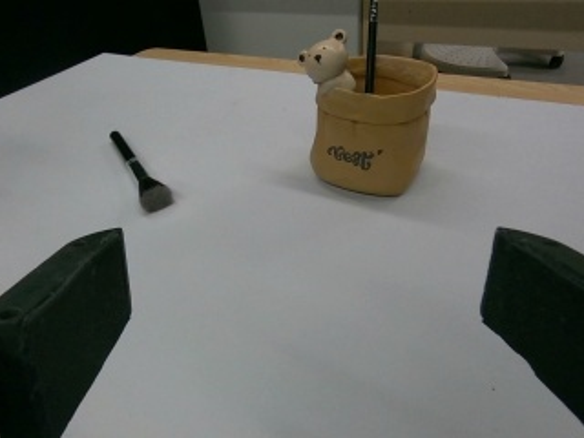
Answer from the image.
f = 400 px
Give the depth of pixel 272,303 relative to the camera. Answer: The depth of pixel 272,303 is 223 mm.
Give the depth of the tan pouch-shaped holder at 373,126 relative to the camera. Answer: The depth of the tan pouch-shaped holder at 373,126 is 252 mm.
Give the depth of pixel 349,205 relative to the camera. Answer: The depth of pixel 349,205 is 284 mm.
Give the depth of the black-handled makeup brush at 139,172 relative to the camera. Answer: The depth of the black-handled makeup brush at 139,172 is 324 mm.
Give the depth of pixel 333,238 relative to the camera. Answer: The depth of pixel 333,238 is 260 mm.
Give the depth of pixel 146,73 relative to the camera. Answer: The depth of pixel 146,73 is 550 mm.
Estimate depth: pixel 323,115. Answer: Seen from the camera, pixel 323,115 lies at a depth of 270 mm.
